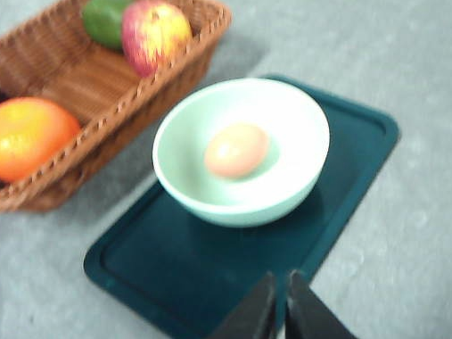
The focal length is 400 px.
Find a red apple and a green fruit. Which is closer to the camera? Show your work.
Red apple: at (156, 28), depth ~ 38.0 cm
Green fruit: at (102, 12), depth ~ 42.6 cm
Comparison: 38.0 < 42.6
Closer: red apple
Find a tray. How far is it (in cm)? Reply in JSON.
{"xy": [179, 268], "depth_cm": 31.1}
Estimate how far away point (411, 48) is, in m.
0.456
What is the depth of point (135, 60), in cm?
39.6
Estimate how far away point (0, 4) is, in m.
0.577
